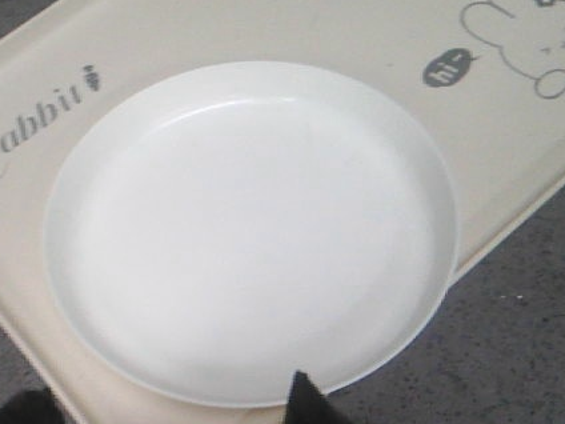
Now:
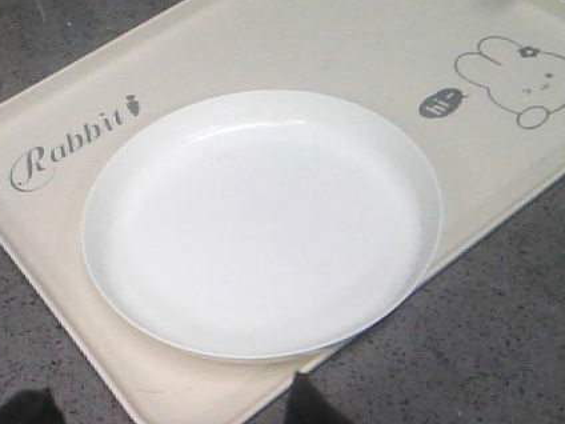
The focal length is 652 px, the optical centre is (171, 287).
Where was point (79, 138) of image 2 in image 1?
[32, 121]
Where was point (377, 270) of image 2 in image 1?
[385, 281]
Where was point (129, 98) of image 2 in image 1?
[87, 69]
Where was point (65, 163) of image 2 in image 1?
[19, 153]
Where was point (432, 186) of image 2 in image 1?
[446, 180]
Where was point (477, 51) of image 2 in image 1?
[486, 0]
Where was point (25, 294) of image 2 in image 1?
out of view
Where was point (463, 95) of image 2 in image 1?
[472, 57]
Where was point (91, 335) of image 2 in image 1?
[62, 367]
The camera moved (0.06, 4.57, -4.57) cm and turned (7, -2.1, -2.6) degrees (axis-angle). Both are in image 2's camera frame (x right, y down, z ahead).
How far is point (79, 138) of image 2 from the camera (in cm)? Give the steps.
Same point in image 1: (32, 121)
Lens distortion: small
Without the rotation = (32, 121) rotated by (-7, 2.1, 2.6) degrees = (65, 199)
Shift in y = 199 - 138 = 61 px
Pixels from centre = 199 - 287 = -88 px
Depth = (focal length × move down - pixels from centre × move ahead) / shift = (652 × 4.57 - (-88) × (-4.57)) / 61 = (2979.64 - 402.16) / 61 = 2577.48 / 61 = 42.3 cm
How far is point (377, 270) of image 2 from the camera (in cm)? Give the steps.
Same point in image 1: (385, 281)
Lens distortion: small
Without the rotation = (385, 281) rotated by (-7, 2.1, 2.6) degrees = (412, 372)
Shift in y = 372 - 270 = 102 px
Pixels from centre = 372 - 287 = 85 px
Depth = (focal length × move down - pixels from centre × move ahead) / shift = (652 × 4.57 - 85 × (-4.57)) / 102 = (2979.64 - (-388.45)) / 102 = 3368.09 / 102 = 33.0 cm
